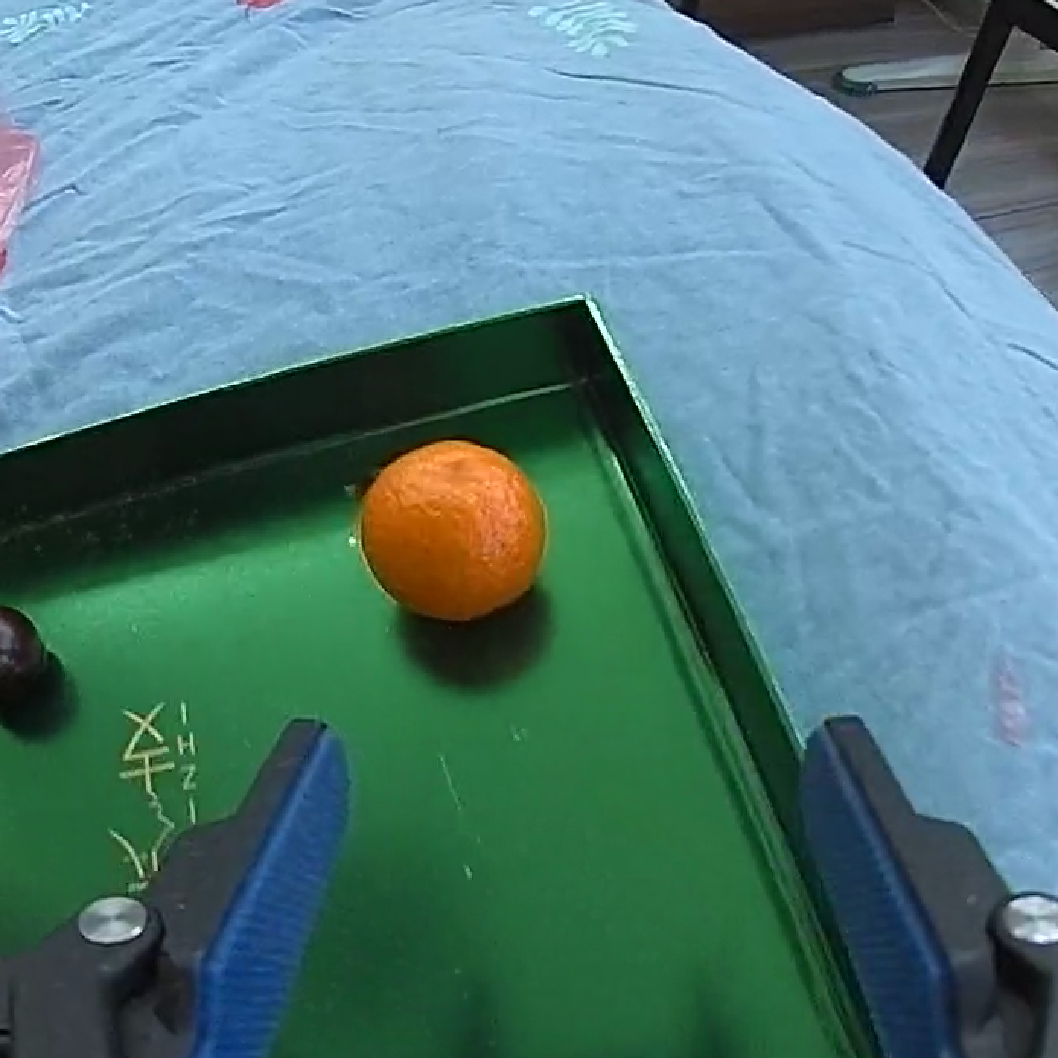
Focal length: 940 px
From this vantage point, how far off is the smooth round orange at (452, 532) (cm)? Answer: It's about 22 centimeters away.
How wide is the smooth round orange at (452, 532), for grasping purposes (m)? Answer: About 0.04 meters across.
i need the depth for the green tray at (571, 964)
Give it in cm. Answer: Roughly 18 centimeters.
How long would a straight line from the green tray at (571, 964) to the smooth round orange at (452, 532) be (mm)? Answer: It's about 102 millimeters.
